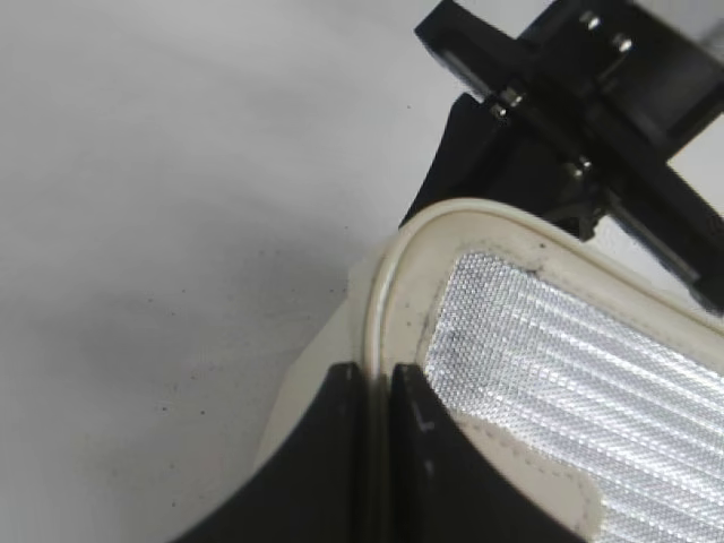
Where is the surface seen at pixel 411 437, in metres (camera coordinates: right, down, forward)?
(0.007, 0.029, 0.088)

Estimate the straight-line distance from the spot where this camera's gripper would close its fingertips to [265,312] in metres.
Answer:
0.138

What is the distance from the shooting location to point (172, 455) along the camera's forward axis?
0.733 feet

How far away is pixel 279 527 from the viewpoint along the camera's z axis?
64 mm

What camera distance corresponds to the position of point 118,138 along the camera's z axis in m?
0.253

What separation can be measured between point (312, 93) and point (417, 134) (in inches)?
2.35

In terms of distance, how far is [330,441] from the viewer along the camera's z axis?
8.6 centimetres

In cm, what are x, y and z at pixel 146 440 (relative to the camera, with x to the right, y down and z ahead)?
(-8.7, 7.3, 22.2)

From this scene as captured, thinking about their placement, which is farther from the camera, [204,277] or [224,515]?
[204,277]

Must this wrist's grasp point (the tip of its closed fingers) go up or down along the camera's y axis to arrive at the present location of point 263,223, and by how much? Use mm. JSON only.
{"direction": "up", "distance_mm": 48}

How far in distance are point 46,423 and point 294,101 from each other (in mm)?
180

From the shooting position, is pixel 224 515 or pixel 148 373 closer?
pixel 224 515

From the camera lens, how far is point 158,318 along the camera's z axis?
23.5 centimetres

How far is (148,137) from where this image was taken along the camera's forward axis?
256 mm

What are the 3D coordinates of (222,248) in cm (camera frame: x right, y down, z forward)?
(-6.5, -0.3, 25.1)

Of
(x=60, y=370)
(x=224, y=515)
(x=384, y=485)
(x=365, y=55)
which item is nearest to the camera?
(x=224, y=515)

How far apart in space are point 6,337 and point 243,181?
0.115 metres

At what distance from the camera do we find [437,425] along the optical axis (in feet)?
0.298

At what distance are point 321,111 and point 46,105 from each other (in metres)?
0.125

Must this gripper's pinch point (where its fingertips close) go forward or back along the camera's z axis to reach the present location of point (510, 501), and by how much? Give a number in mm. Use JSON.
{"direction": "back", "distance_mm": 49}

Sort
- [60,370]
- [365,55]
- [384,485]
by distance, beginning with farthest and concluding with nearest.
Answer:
[365,55]
[60,370]
[384,485]

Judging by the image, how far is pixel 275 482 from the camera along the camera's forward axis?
0.245 ft

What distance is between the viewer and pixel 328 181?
10.87 inches

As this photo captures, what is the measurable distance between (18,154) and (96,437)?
0.125 m

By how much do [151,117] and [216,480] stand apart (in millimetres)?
163

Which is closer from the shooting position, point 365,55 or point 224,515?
point 224,515

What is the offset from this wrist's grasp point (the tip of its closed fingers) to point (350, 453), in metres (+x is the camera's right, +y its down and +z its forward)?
(-0.005, -0.002, -0.034)
